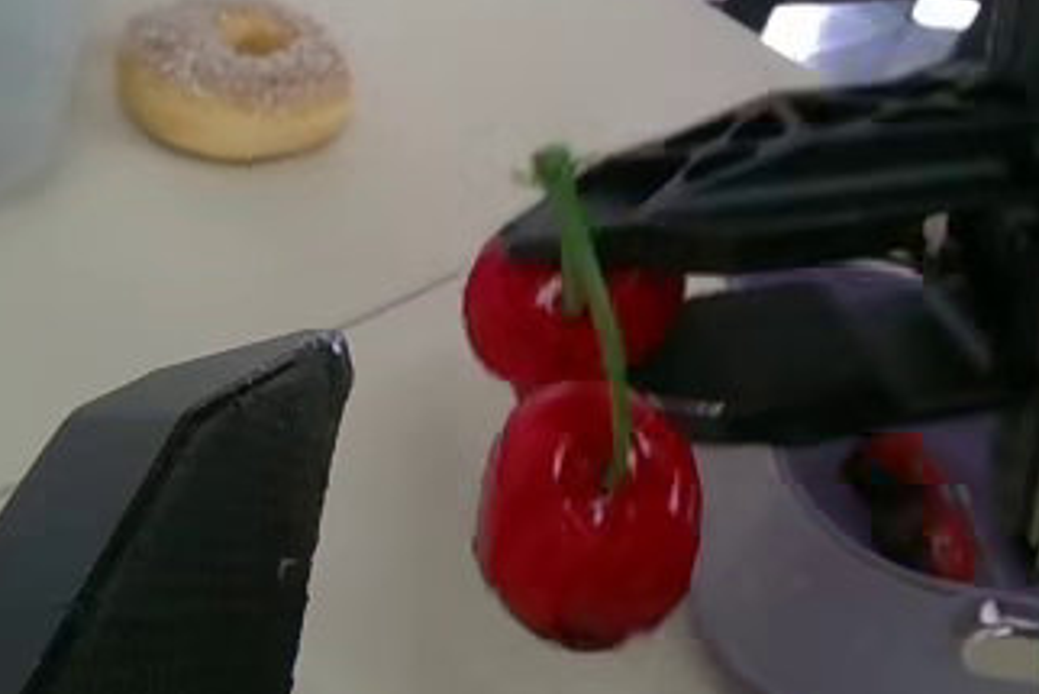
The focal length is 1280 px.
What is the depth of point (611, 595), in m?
0.137
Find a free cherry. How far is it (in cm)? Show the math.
Pixel: (592, 521)
Endpoints: (574, 648), (606, 395)
Span in pixels = √((606 - 574)² + (648 - 395)²) = 255 px
Real span ≈ 2.8 cm
Depth = focal length · real span / span in pixels = 1280 · 2.8 / 255 = 14.1 cm
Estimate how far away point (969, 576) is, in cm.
38.4
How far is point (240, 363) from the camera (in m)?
0.085
